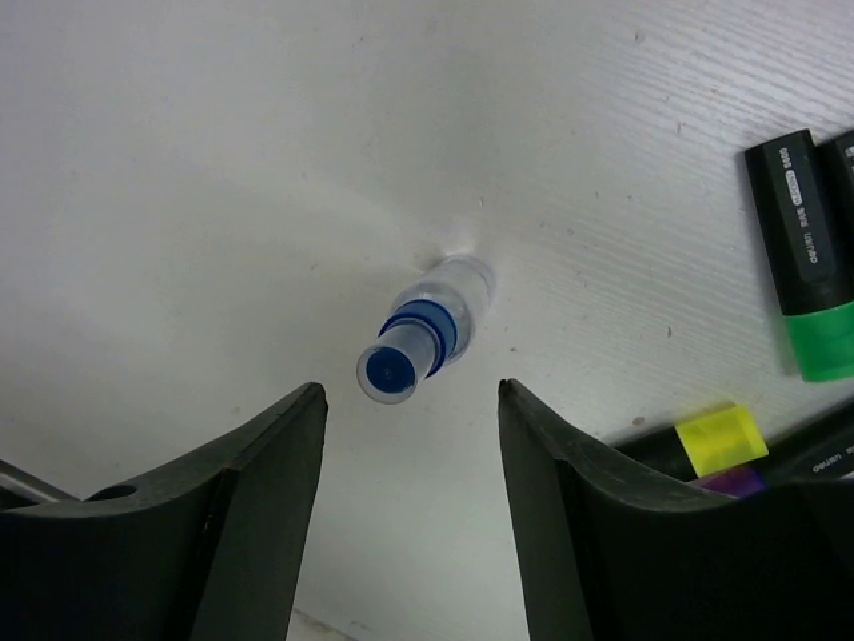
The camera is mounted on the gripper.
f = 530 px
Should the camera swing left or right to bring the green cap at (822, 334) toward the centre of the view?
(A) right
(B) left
(A)
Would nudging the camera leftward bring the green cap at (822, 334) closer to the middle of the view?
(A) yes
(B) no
(B)
